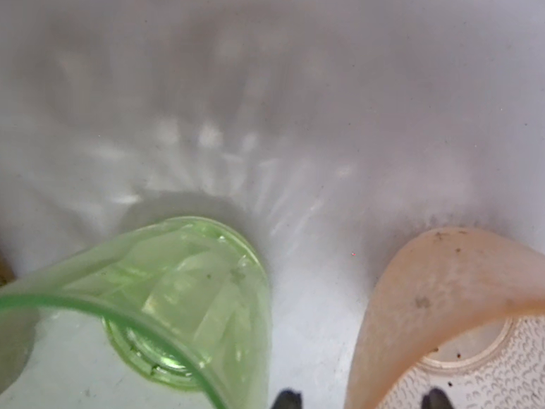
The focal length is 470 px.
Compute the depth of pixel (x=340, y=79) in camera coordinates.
about 14.8 centimeters

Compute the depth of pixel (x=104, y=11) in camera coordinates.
about 15.6 centimeters

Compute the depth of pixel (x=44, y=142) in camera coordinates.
about 17.0 centimeters

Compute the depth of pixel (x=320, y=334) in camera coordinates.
about 17.3 centimeters

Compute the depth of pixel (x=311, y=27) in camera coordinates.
about 14.5 centimeters

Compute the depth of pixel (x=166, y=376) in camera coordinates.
about 18.3 centimeters

